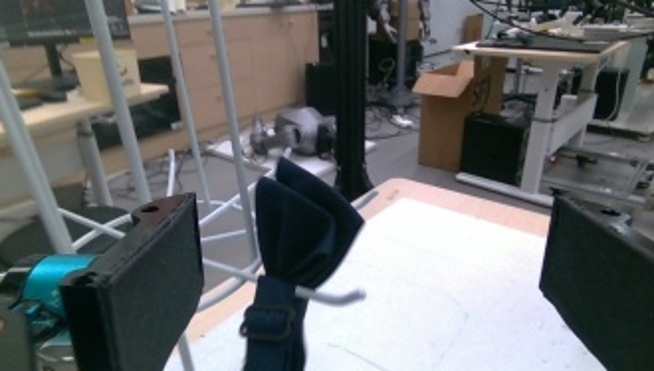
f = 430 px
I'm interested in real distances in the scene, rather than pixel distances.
measured distance the point at [149, 171] to the point at [458, 149]: 1.77 metres
real distance the point at [387, 320] to the point at [498, 82]: 2.25 metres
viewer distance to the point at [195, 183]: 2.37 metres
the point at [389, 106] → the point at [195, 183] length: 1.81 metres
the point at [389, 106] or the point at [149, 171] farther away: the point at [389, 106]
depth reading for the point at [387, 320]: 0.44 metres
the point at [498, 82] distance from lens: 2.38 metres
the point at [458, 149]/the point at [137, 92] closer to camera: the point at [137, 92]
